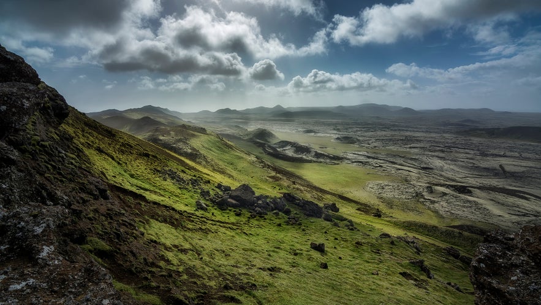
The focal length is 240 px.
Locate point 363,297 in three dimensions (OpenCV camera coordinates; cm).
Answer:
(988, 1545, 2603)

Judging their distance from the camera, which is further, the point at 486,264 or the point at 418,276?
the point at 418,276

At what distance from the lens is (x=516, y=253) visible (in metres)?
18.0

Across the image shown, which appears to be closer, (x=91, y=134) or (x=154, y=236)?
(x=154, y=236)

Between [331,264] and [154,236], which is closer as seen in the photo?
[154,236]

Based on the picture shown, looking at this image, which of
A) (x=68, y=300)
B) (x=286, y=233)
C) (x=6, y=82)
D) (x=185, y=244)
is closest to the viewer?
(x=68, y=300)

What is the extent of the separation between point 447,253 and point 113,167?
207ft

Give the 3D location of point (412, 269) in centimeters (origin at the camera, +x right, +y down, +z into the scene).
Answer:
(2208, 1808, 3784)

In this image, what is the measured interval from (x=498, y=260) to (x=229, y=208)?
36.1m

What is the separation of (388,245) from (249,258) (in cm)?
2982

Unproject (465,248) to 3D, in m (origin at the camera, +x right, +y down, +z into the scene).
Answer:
(44.89, 21.95, 55.97)

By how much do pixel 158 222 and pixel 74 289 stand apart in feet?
57.8

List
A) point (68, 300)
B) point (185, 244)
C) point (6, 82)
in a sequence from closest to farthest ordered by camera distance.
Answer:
1. point (68, 300)
2. point (6, 82)
3. point (185, 244)

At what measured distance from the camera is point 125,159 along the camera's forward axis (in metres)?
41.9

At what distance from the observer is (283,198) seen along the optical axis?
56250 mm

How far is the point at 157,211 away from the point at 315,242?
23575 mm

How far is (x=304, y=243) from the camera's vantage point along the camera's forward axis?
37938mm

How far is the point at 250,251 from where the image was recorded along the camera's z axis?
2997 cm

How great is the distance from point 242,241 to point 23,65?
28.6m

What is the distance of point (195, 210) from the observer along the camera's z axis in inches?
1449

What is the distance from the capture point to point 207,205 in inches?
1651

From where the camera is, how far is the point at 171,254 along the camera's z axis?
21.6 meters

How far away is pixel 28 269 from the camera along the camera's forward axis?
9812mm
